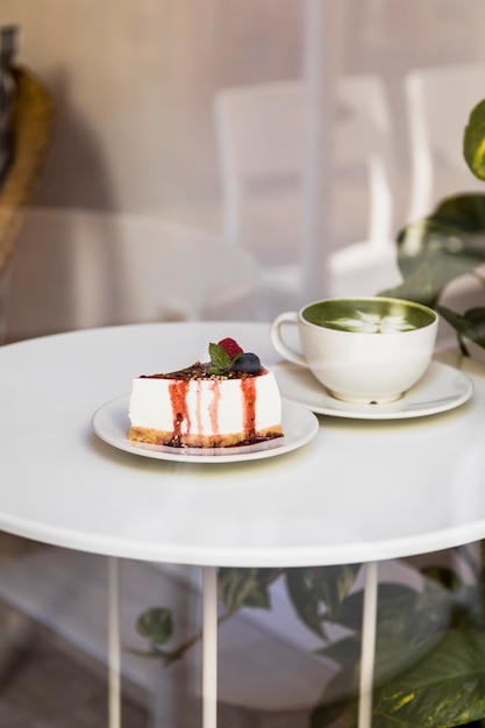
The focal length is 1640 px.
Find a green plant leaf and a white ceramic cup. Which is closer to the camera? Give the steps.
Green plant leaf: pixel (305, 600), depth ≈ 167.6 cm
White ceramic cup: pixel (362, 345), depth ≈ 128.2 cm
Compare the depths: 128.2 < 167.6
Answer: white ceramic cup
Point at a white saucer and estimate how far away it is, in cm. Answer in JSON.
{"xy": [290, 421], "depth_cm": 124.9}
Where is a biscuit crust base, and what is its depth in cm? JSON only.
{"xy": [201, 439], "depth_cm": 120.9}
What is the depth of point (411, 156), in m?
1.727
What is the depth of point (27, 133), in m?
2.243
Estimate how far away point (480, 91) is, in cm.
162.7
